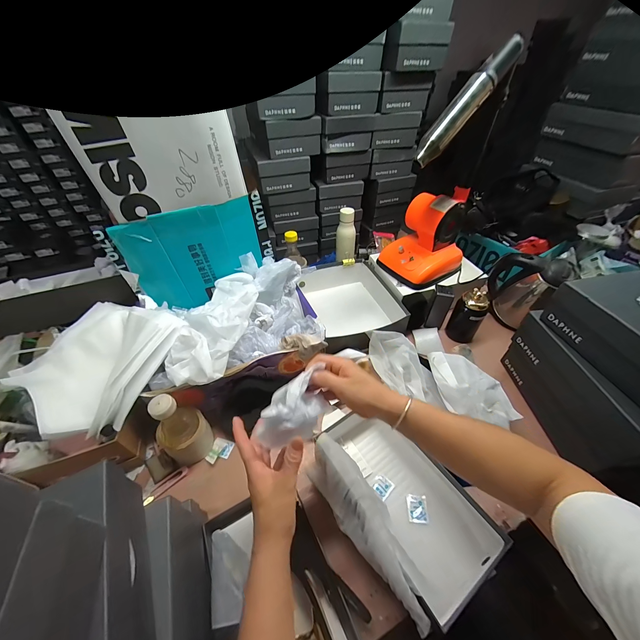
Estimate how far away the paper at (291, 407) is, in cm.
36.9
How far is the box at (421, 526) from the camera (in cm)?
48.9
